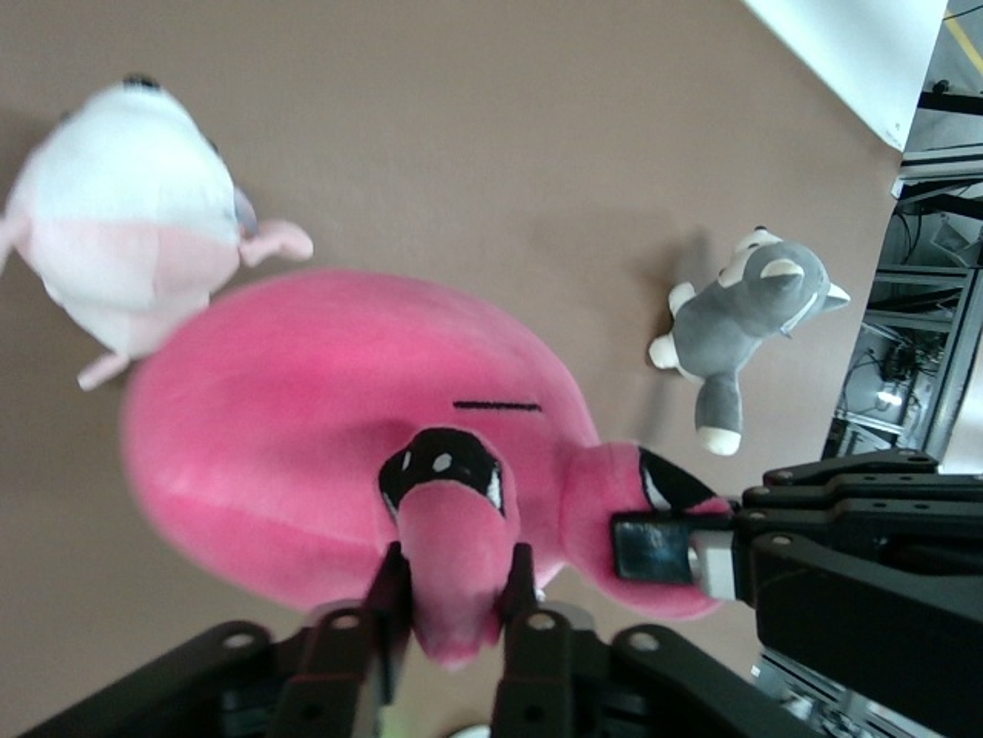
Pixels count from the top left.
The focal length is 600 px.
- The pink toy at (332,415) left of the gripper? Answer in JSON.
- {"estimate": true}
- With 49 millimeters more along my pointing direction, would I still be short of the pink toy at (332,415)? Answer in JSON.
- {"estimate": false}
